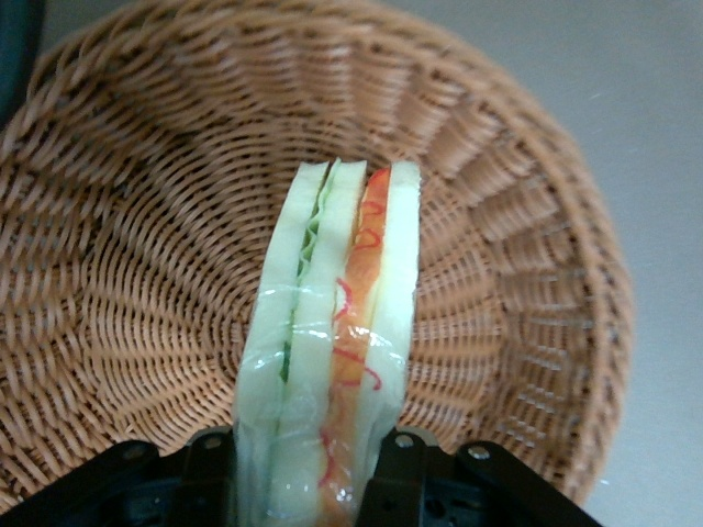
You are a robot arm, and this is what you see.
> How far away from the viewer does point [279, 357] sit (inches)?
5 inches
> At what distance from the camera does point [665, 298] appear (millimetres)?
225 millimetres
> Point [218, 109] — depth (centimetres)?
19 centimetres
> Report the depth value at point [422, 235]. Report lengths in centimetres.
20 centimetres
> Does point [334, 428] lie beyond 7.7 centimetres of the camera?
yes
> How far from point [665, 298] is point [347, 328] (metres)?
0.19 metres
